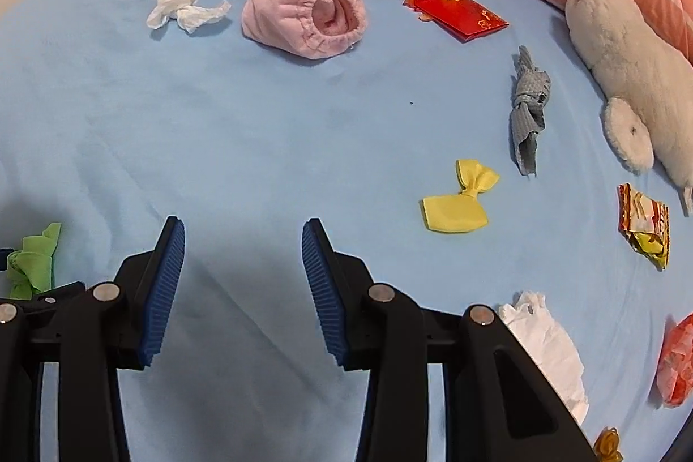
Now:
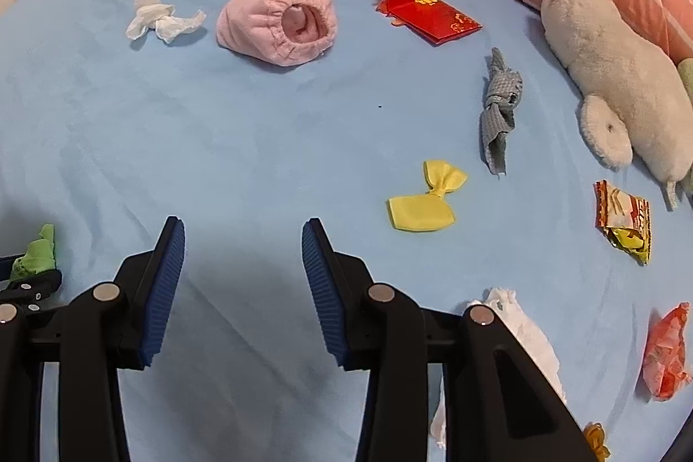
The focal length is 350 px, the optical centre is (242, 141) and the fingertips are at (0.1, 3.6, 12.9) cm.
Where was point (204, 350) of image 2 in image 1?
[228, 350]
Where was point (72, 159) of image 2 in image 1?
[91, 153]
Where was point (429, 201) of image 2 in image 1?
[462, 202]
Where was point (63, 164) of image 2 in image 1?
[81, 158]
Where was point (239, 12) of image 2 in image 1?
[267, 2]
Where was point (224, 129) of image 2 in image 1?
[252, 123]
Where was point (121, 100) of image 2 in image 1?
[143, 92]
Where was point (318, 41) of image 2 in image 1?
[348, 33]
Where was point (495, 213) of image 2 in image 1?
[525, 215]
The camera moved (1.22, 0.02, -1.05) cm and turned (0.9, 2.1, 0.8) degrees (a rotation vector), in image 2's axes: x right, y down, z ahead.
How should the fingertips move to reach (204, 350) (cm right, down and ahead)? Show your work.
Same point in image 1: (228, 350)
Lens distortion: too large to triangulate
Depth by eye ≈ 18.8 cm
Right of the camera ≈ -2.4 cm
Down from the camera ≈ 13.0 cm
Offset = (right, down, depth) − fingertips = (-2.4, 13.0, 18.8) − (0.1, 3.6, 12.9) = (-2.5, 9.4, 5.9) cm
Between the fingers? no
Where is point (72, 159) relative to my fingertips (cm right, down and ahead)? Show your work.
Same point in image 1: (91, 153)
Lens distortion: too large to triangulate
Depth by eye ≈ 29.0 cm
Right of the camera ≈ -15.4 cm
Down from the camera ≈ 1.6 cm
Offset = (right, down, depth) − fingertips = (-15.4, 1.6, 29.0) − (0.1, 3.6, 12.9) = (-15.5, -2.0, 16.1) cm
Between the fingers? no
